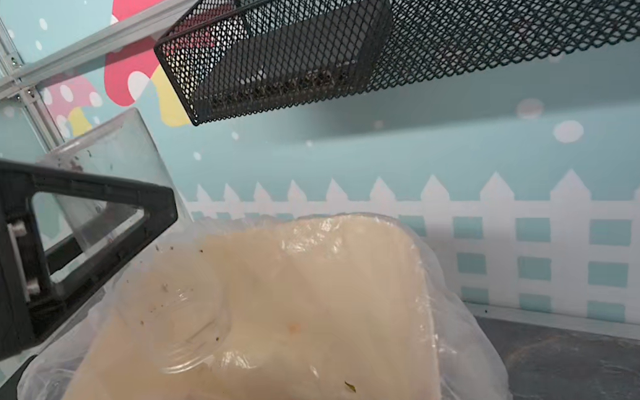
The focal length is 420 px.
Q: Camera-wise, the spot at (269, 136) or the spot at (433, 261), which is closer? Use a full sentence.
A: Looking at the spot at (269, 136) and the spot at (433, 261), what sits nearer the lens is the spot at (433, 261).
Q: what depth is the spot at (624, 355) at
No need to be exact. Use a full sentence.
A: From where the picture was taken, the spot at (624, 355) is about 50 centimetres away.
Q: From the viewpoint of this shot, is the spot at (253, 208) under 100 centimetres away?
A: yes
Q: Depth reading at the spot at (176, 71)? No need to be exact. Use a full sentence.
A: As far as I can tell, the spot at (176, 71) is 36 centimetres from the camera.
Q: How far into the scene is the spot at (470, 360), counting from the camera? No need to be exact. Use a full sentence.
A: The distance from the camera to the spot at (470, 360) comes out to 20 centimetres.
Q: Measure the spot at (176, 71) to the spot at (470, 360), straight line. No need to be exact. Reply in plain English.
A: Straight-line distance, the spot at (176, 71) to the spot at (470, 360): 31 centimetres.
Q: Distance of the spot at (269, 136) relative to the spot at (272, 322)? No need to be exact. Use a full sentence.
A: In the real scene, the spot at (272, 322) and the spot at (269, 136) are separated by 31 centimetres, point to point.
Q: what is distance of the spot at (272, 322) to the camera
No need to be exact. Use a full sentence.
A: From the viewpoint of this photo, the spot at (272, 322) is 35 centimetres away.
